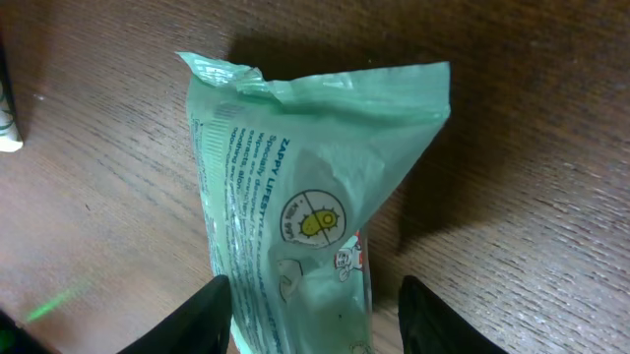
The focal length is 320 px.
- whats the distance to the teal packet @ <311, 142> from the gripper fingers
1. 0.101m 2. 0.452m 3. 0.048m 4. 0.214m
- 3.
